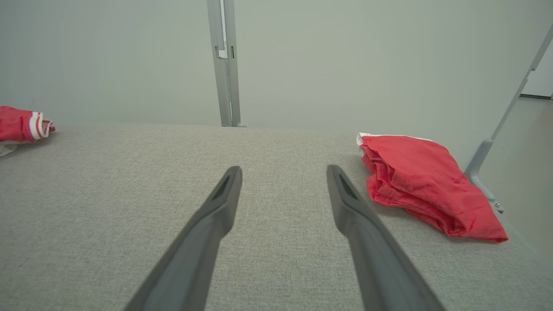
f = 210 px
Report the depth value at the spot at (265,113).
Answer:
The spot at (265,113) sits about 74.3 cm away.
Report the depth value at the spot at (510,91).
Answer:
The spot at (510,91) sits about 69.8 cm away.
Report the depth value at the spot at (141,118).
Answer:
The spot at (141,118) sits about 75.1 cm away.
Report the depth value at the spot at (200,112).
Answer:
The spot at (200,112) sits about 73.9 cm away.
Report the depth value at the spot at (49,111).
Answer:
The spot at (49,111) sits about 74.2 cm away.
Report the depth value at the spot at (206,177).
Answer:
The spot at (206,177) sits about 29.2 cm away.
